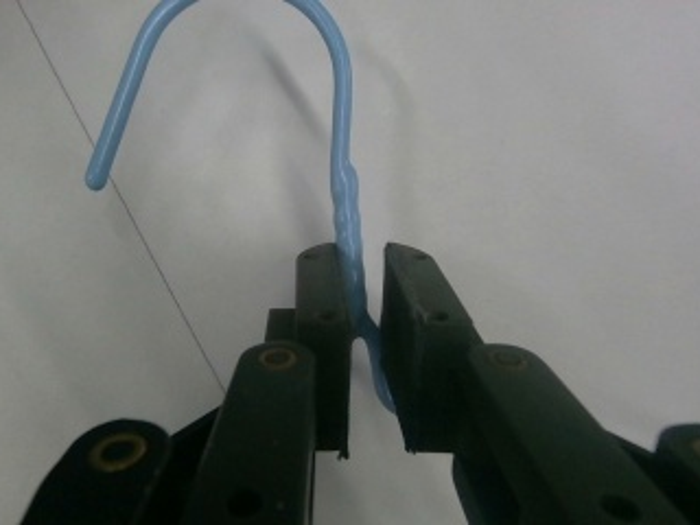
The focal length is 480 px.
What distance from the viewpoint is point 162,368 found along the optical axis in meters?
0.123

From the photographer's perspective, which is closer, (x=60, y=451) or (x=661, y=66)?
(x=60, y=451)

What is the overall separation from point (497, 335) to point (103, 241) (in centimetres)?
11.0

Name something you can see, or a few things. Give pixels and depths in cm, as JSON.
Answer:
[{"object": "hook", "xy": [340, 106], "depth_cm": 9.7}]

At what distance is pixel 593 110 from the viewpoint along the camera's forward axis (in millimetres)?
141

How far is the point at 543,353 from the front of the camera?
5.21 inches

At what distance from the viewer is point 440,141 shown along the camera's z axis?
0.136 metres

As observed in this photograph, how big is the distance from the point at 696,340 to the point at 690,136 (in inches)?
2.27

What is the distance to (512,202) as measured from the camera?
0.136 meters

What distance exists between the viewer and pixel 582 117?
14.0 centimetres

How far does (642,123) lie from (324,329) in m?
0.122

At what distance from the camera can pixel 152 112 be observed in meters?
0.129

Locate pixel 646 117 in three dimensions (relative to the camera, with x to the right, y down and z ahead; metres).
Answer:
(0.085, -0.042, 0.142)

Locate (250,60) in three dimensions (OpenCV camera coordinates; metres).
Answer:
(-0.028, -0.057, 0.133)

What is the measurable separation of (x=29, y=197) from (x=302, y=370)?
0.105 m

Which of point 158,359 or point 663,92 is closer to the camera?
point 158,359

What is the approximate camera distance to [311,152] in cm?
13.2
